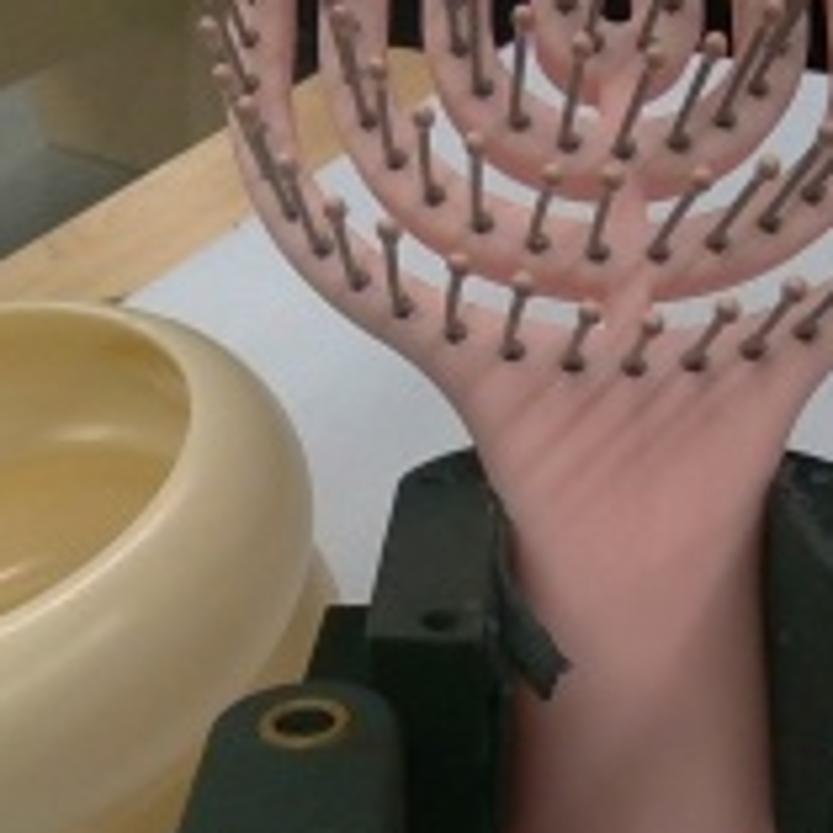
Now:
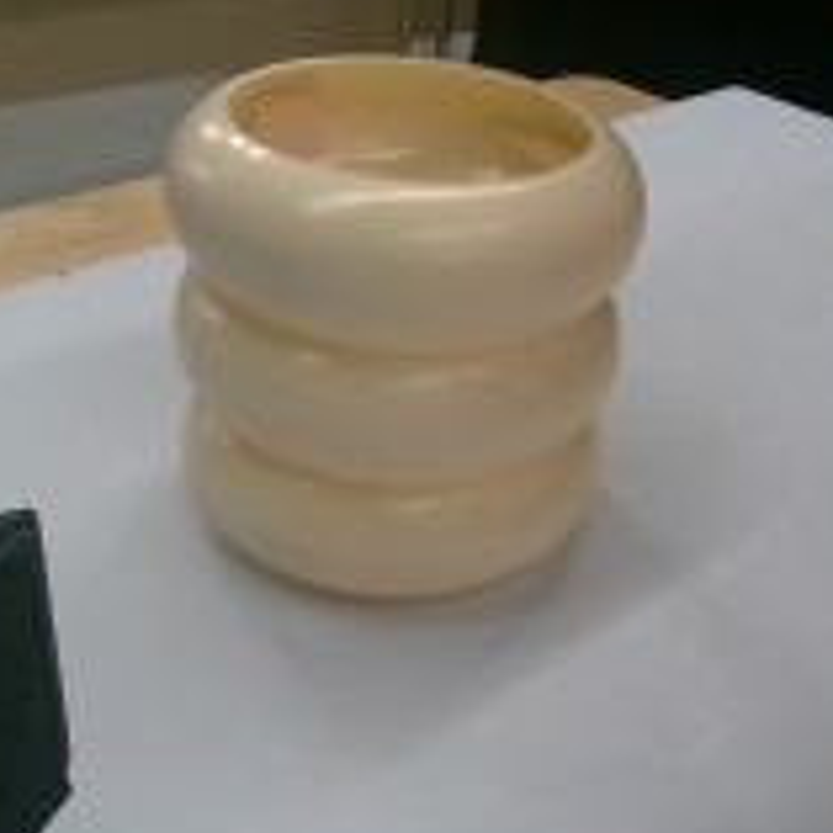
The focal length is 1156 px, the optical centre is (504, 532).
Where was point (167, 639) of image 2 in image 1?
out of view
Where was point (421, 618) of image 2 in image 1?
out of view
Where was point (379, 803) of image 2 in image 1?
out of view
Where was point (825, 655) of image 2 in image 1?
out of view
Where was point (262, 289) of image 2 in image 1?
out of view
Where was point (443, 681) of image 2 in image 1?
out of view
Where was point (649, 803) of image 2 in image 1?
out of view
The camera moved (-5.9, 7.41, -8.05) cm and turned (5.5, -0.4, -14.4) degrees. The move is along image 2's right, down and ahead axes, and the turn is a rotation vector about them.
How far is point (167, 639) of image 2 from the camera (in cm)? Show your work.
Same point in image 1: out of view, so can't triangulate
Depth ≈ 25.5 cm
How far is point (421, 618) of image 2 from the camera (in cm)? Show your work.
Same point in image 1: out of view, so can't triangulate
Depth ≈ 26.8 cm
